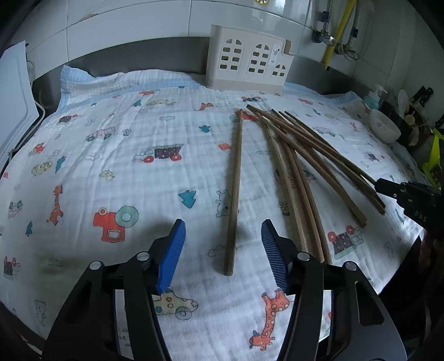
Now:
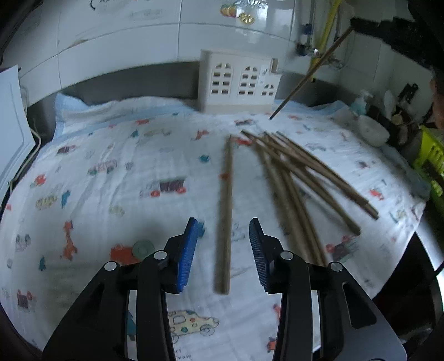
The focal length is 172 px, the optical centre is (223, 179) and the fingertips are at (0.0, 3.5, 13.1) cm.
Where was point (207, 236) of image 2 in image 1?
[198, 206]
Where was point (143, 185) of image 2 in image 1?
[138, 151]
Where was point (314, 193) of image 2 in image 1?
[319, 176]
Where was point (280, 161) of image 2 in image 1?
[285, 139]
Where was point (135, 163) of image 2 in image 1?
[133, 129]
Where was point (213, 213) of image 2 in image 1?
[208, 182]
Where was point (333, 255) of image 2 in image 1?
[334, 244]
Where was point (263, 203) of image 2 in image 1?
[263, 178]
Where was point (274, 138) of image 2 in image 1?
[281, 116]
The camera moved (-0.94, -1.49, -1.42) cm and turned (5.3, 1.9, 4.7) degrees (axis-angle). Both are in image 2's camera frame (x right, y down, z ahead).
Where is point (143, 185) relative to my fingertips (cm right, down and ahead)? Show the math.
Same point in image 1: (138, 151)
Lens distortion: too large to triangulate
Depth ≈ 18.9 cm
Right of the camera ≈ -9.6 cm
Down from the camera ≈ 0.7 cm
Offset = (right, down, depth) - fingertips = (-9.6, 0.7, 18.9) - (0.0, 3.5, 13.1) = (-9.6, -2.8, 5.8) cm
Between the fingers? no
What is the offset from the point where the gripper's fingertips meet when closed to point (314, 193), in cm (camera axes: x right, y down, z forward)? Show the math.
Same point in image 1: (319, 176)
Lens distortion: too large to triangulate
Depth ≈ 20.7 cm
Right of the camera ≈ 12.1 cm
Down from the camera ≈ 1.9 cm
Offset = (right, down, depth) - fingertips = (12.1, 1.9, 20.7) - (0.0, 3.5, 13.1) = (12.1, -1.6, 7.6) cm
Between the fingers? no
